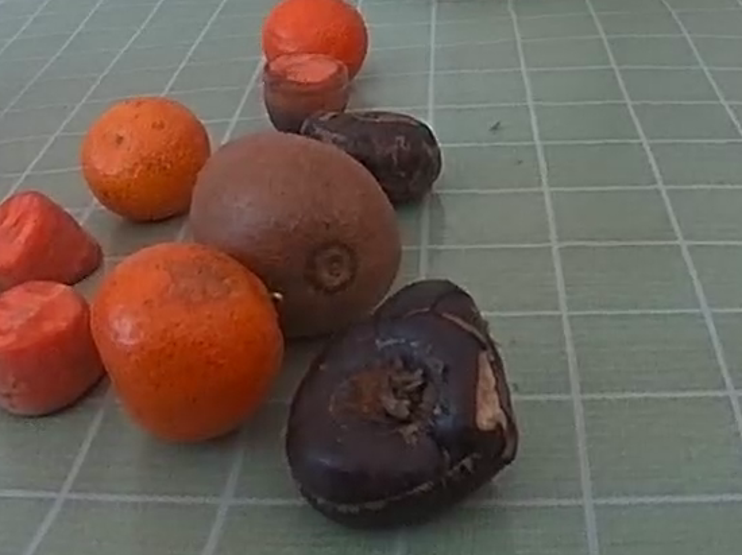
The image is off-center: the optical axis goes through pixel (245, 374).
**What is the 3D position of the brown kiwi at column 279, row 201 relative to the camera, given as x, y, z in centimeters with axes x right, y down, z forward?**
(0.9, -3.7, 22.4)

